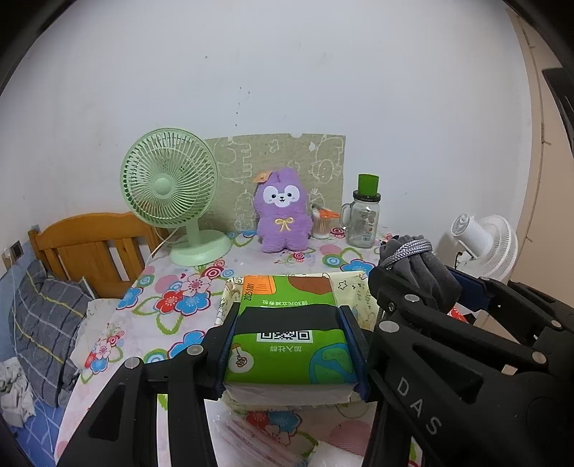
**Question:** width of the purple plush toy? I need it in m.
**Answer:** 0.119m

